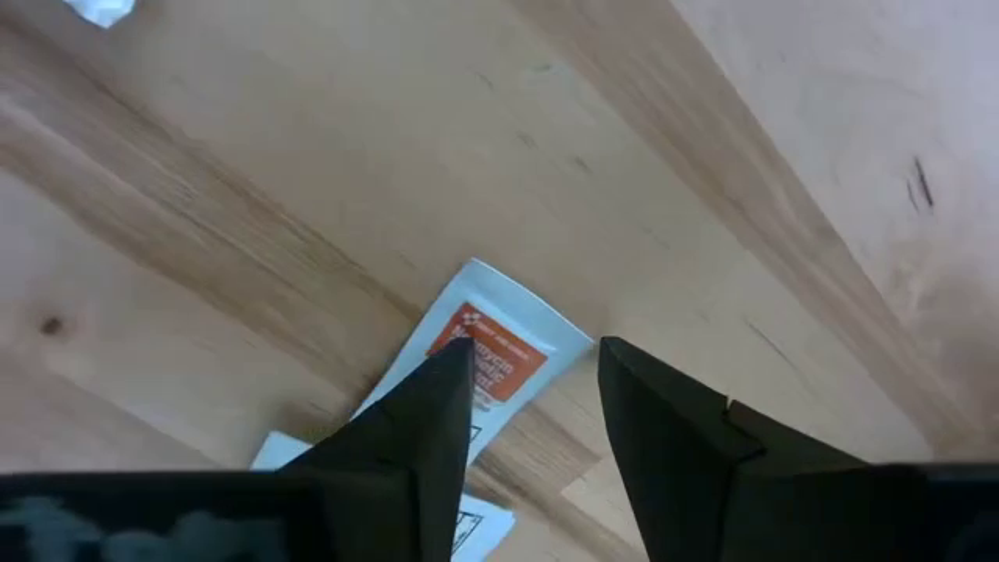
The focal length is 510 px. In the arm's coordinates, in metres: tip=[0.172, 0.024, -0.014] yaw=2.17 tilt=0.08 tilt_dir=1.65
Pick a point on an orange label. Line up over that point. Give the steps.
Orange label: pixel (498, 347)
Where the gripper would land: (546, 361)
Gap right in the image ≈ -0.010 m
Gap up in the image ≈ 0.005 m
Image right, in the arm's axes = (cos(yaw), sin(yaw)) = (cos(2.17), sin(2.17)) = (-0.564, 0.826)
Image up, in the arm's axes = (-sin(yaw), cos(yaw)) = (-0.826, -0.564)
Move = gap right * image right + gap up * image up = -0.010 * (-0.564, 0.826) + 0.005 * (-0.826, -0.564) = (0.002, -0.011) m
Target = tip + move = (0.172, 0.024) + (0.002, -0.011) = (0.174, 0.013) m
Length of the move = sqrt(0.002^2 + (-0.011)^2) = 0.011 m
Lined up to begin with (within 0.02 m)? 0.011 < 0.02, so yes
